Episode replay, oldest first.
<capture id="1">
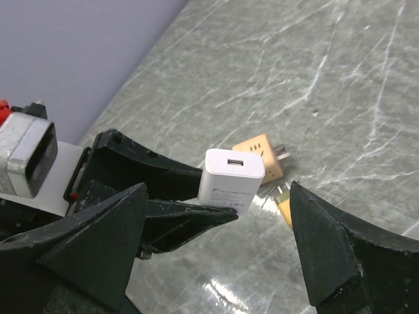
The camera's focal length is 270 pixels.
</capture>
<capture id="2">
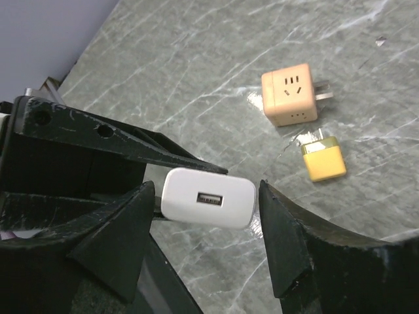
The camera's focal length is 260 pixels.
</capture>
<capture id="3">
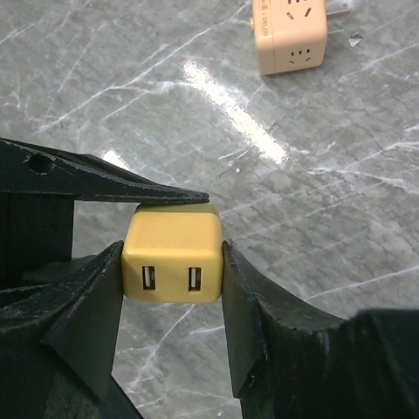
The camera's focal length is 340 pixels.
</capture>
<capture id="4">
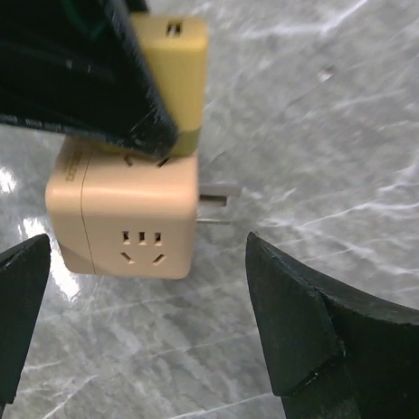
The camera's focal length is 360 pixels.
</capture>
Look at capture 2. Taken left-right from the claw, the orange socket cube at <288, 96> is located 9 centimetres to the right.
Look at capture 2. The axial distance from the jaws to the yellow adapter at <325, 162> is 10 centimetres.
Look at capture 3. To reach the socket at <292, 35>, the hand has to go right.
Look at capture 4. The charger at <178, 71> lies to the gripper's right.
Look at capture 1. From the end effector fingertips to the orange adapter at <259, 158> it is 7 centimetres.
